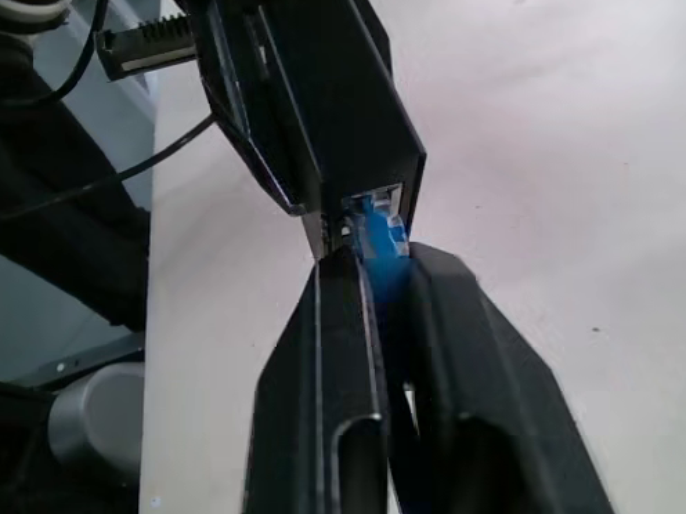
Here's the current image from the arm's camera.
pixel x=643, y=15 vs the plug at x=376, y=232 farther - Pixel x=643, y=15.
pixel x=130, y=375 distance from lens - 44.6 cm.
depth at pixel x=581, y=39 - 29.1 cm.
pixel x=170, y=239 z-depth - 28.0 cm.
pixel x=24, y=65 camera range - 26.3 cm.
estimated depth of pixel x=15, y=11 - 22.6 cm.
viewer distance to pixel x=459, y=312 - 7.2 cm.
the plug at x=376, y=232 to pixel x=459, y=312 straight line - 2.4 cm.
